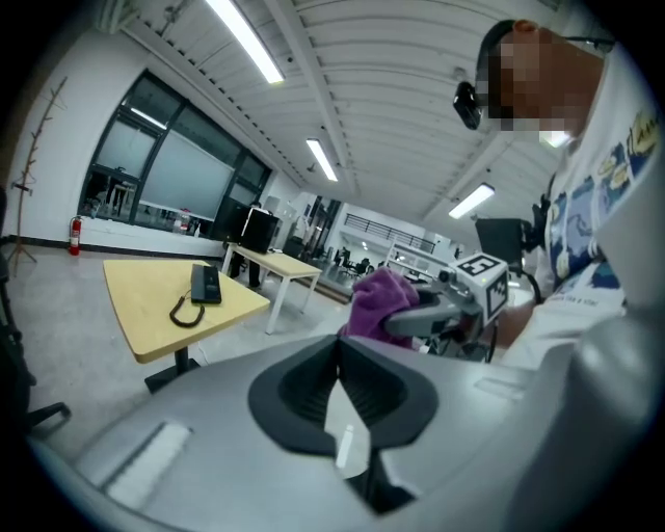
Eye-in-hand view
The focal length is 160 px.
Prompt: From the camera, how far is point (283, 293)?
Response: 1.49 m

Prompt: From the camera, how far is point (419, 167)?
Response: 2.05 m

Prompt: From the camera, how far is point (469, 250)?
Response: 3.14 m

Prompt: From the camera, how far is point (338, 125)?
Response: 1.78 m

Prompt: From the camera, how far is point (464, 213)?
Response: 2.05 m

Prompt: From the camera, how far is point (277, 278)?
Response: 3.40 m

